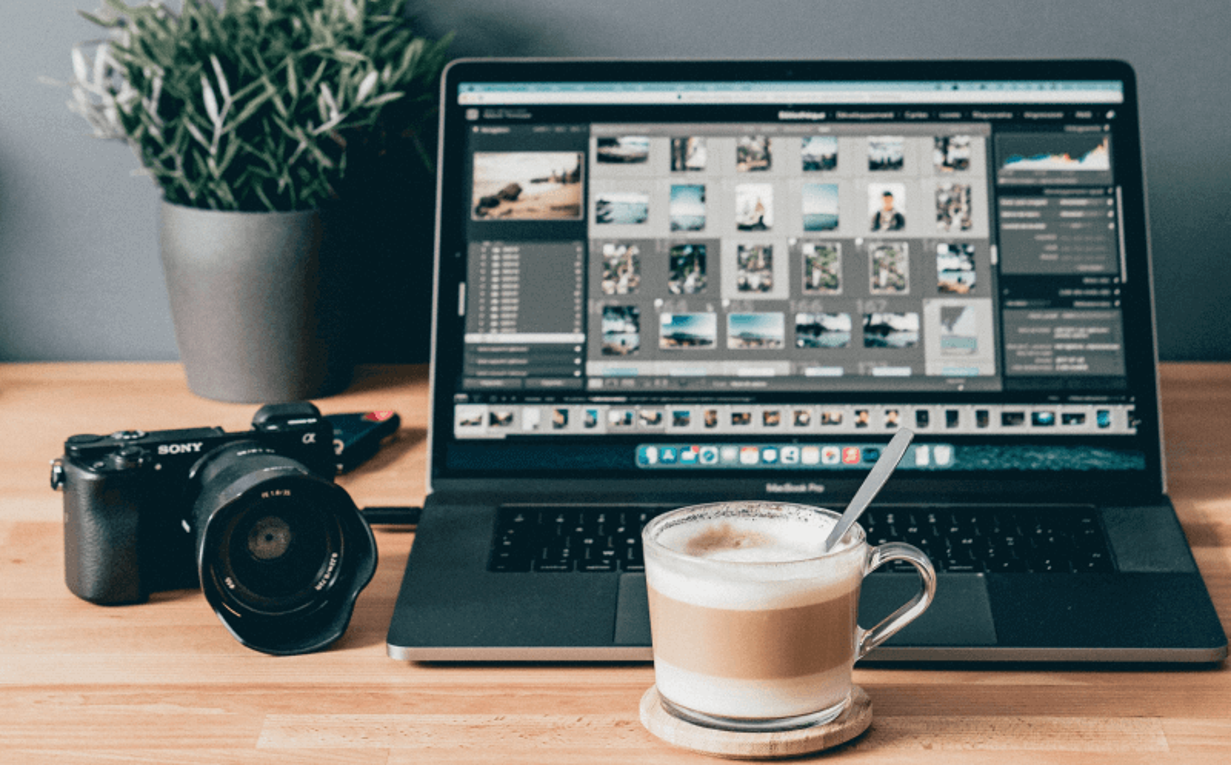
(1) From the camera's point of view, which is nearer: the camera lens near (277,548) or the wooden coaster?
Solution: the wooden coaster
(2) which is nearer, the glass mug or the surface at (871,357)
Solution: the glass mug
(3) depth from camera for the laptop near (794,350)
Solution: ~86.8 cm
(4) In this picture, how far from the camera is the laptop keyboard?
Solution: ~79.6 cm
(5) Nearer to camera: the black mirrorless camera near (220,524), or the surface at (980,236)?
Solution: the black mirrorless camera near (220,524)
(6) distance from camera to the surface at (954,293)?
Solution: ~87.1 cm
